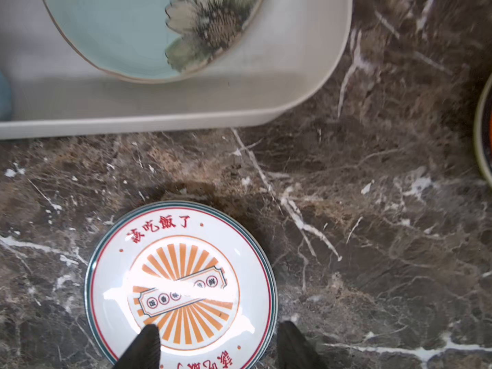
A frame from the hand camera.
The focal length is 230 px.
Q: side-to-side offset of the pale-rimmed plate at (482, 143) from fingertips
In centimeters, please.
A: 21.7 to the right
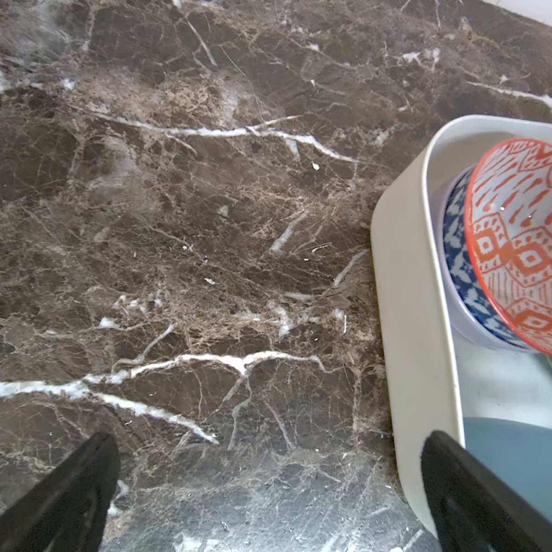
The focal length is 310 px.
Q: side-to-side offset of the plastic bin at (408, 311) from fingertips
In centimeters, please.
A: 8.7 to the right
